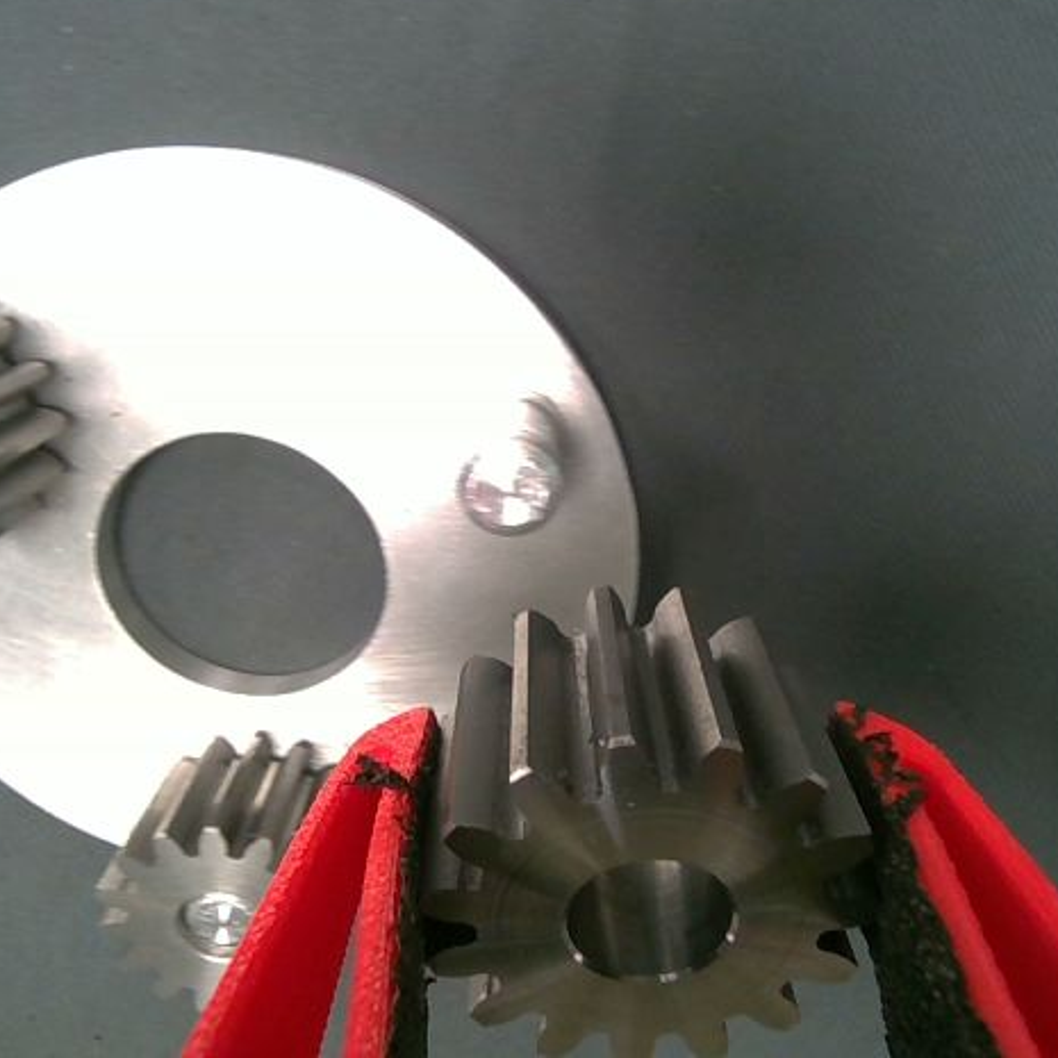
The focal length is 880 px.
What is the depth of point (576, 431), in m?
0.147
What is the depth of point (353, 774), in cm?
7.9
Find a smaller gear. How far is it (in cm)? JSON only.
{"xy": [185, 886], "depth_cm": 14.6}
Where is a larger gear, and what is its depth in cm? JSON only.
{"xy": [649, 820], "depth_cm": 7.4}
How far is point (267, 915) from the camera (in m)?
0.066
